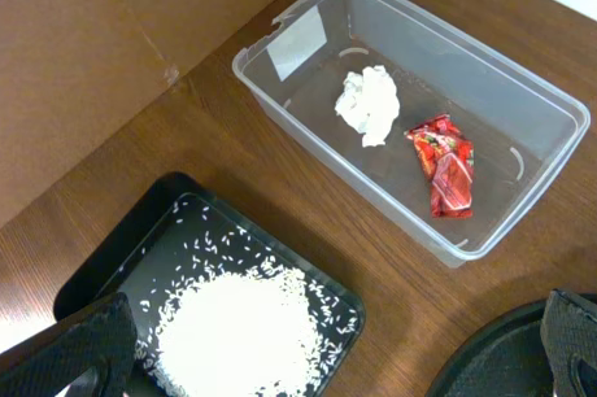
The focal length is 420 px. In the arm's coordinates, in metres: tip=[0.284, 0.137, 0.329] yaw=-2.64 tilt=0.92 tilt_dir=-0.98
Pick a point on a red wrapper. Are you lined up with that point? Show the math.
Red wrapper: pixel (443, 148)
Spot straight below the gripper: (380, 360)
Gap right in the image ≈ 0.073 m
Gap up in the image ≈ 0.205 m
Image right, in the arm's axes = (cos(yaw), sin(yaw)) = (cos(-2.64), sin(-2.64)) = (-0.877, -0.481)
Image up, in the arm's axes = (-sin(yaw), cos(yaw)) = (0.481, -0.877)
Move = gap right × image right + gap up × image up = 0.073 × (-0.877, -0.481) + 0.205 × (0.481, -0.877) = (0.035, -0.215) m
Target = tip + move = (0.284, 0.137) + (0.035, -0.215) = (0.319, -0.078) m
Length of the move = √(0.035² + (-0.215)²) = 0.218 m
Lined up (within 0.02 m)? 0.218 ≥ 0.02, so no
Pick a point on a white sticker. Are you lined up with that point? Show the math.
White sticker: pixel (303, 39)
Spot straight below the gripper: (380, 360)
Gap right in the image ≈ -0.081 m
Gap up in the image ≈ 0.345 m
Image right, in the arm's axes = (cos(yaw), sin(yaw)) = (cos(-2.64), sin(-2.64)) = (-0.877, -0.481)
Image up, in the arm's axes = (-sin(yaw), cos(yaw)) = (0.481, -0.877)
Move = gap right × image right + gap up × image up = -0.081 × (-0.877, -0.481) + 0.345 × (0.481, -0.877) = (0.237, -0.264) m
Target = tip + move = (0.284, 0.137) + (0.237, -0.264) = (0.521, -0.127) m
Length of the move = √(0.237² + (-0.264)²) = 0.355 m
Lined up (within 0.02 m)? 0.355 ≥ 0.02, so no
